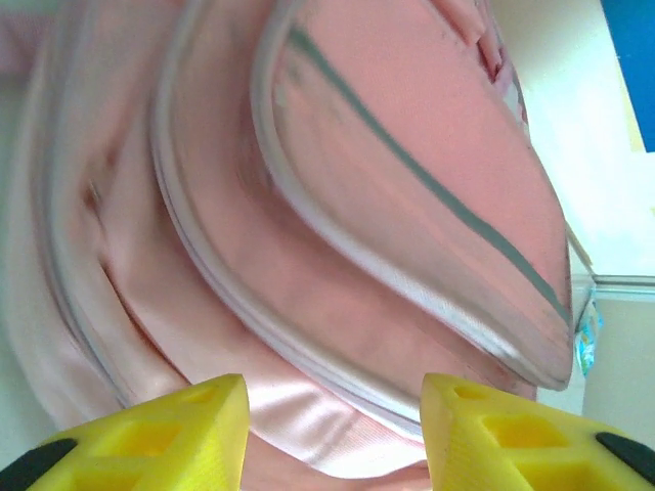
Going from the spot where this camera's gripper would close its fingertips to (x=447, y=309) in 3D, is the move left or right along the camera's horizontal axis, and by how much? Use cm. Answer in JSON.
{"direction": "right", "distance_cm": 4.8}

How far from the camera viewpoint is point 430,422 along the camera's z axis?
0.282 feet

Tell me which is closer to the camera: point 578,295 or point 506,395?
point 506,395

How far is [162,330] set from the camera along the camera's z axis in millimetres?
152

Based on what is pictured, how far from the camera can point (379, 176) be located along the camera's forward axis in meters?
0.170

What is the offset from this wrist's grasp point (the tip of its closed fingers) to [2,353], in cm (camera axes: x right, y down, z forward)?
(-13.9, 1.2, 7.5)

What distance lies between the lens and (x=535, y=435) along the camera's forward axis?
0.070 metres

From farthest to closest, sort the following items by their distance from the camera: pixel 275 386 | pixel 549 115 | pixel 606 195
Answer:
pixel 606 195
pixel 549 115
pixel 275 386

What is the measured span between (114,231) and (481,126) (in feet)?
0.617

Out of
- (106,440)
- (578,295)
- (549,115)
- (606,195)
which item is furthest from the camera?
(578,295)

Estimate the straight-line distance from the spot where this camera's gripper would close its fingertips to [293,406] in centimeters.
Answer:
7.1

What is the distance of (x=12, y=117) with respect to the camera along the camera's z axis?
168 millimetres

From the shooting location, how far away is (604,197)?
0.617 metres

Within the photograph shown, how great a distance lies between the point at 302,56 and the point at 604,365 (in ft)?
2.931

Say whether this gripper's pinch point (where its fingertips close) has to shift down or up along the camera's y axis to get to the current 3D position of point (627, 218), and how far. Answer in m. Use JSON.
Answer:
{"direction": "up", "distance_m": 0.075}

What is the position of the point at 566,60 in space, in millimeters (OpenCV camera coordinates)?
(262, -201, 438)

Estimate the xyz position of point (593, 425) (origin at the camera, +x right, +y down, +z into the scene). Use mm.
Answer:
(44, 30, 66)

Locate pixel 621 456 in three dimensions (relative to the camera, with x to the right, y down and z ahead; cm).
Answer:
(4.2, 3.1, 5.7)

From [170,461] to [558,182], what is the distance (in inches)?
27.06

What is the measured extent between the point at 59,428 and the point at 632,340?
3.073 feet

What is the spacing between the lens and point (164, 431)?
0.231 ft

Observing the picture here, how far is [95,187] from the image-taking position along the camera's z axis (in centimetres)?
15.4

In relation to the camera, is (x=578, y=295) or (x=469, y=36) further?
(x=578, y=295)

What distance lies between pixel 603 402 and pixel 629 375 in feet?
0.230

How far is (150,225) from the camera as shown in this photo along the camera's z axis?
155 mm

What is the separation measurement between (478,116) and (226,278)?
0.162 meters

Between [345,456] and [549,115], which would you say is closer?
[345,456]
